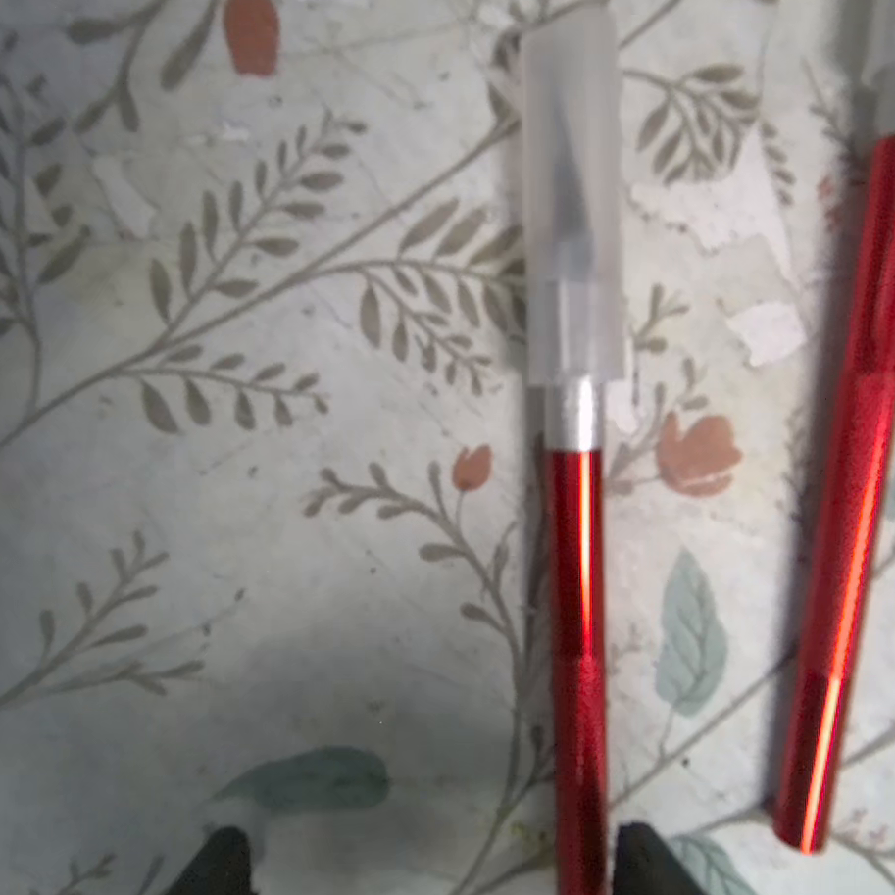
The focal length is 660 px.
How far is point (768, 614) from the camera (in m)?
0.10
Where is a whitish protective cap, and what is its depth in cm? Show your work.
Location: (568, 50)
Opposite edges: (524, 193), (621, 191)
Apparent span = √((621 - 524)² + (193 - 191)²) = 97 px
Physical span ≈ 1.3 cm
Depth = focal length · physical span / apparent span = 660 · 1.3 / 97 = 8.8 cm
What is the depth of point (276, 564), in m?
0.10
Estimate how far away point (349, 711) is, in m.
0.10
